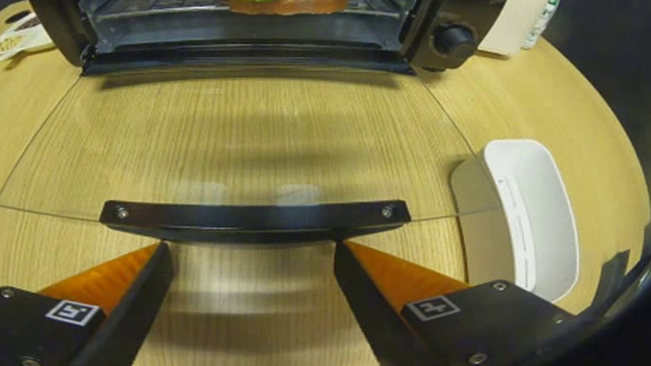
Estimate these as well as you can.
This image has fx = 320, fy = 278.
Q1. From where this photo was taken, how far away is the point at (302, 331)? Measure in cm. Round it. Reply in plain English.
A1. Seen from the camera, the point at (302, 331) lies at a depth of 16 centimetres.

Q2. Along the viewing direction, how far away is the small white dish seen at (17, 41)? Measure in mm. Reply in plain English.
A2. In this image, the depth of the small white dish seen at (17, 41) is roughly 221 millimetres.

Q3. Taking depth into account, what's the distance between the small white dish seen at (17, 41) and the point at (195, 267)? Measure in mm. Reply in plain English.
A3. The actual distance between the small white dish seen at (17, 41) and the point at (195, 267) is close to 421 millimetres.

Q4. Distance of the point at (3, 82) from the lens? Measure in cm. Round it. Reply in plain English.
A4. Relative to the camera, the point at (3, 82) sits at a depth of 20 centimetres.

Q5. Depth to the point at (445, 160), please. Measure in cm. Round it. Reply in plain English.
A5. The camera sees the point at (445, 160) at a depth of 24 centimetres.

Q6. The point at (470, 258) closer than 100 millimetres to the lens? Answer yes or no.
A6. no

